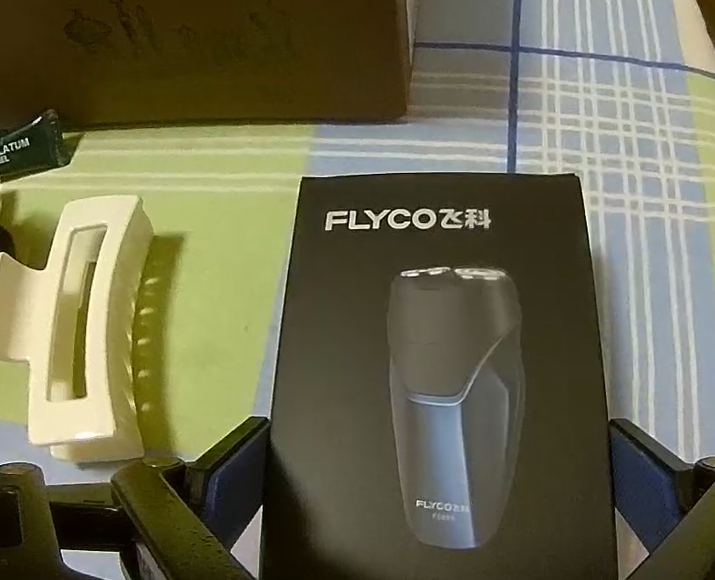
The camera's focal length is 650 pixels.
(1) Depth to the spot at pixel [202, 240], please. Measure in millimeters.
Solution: approximately 232 mm
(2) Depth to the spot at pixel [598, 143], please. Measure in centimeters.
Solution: approximately 22.7 cm
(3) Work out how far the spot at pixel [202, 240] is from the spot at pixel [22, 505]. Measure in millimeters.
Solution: approximately 165 mm
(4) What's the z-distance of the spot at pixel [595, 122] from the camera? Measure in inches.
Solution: approximately 9.1 in
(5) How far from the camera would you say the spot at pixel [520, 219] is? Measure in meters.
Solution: approximately 0.139 m
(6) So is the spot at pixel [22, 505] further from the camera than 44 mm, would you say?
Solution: yes
